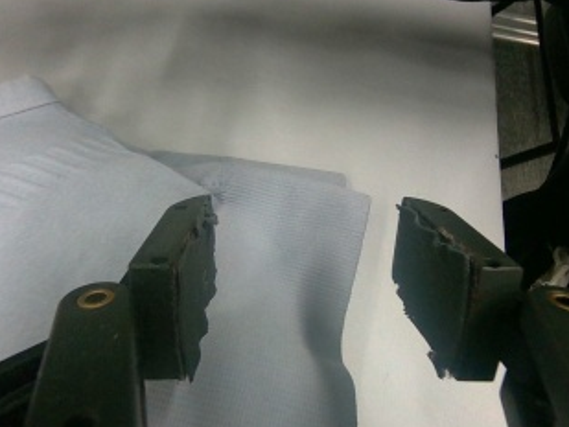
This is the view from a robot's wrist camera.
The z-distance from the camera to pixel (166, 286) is 73 mm.
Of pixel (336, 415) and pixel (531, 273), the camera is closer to pixel (336, 415).
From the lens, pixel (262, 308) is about 158 mm away.
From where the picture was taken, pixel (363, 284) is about 170 mm away.
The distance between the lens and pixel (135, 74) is 205 mm.
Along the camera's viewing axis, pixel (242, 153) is 189 mm out.
